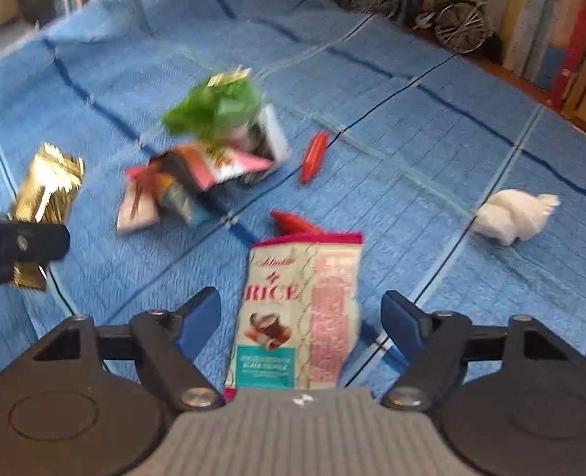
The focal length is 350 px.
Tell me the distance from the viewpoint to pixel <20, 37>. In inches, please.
12.2 inches
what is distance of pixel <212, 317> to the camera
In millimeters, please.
116 millimeters
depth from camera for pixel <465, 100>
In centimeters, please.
27.3 centimeters
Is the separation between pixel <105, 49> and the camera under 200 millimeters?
no
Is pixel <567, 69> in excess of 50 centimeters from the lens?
no
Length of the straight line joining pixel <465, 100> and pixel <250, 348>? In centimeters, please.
26.9 centimeters
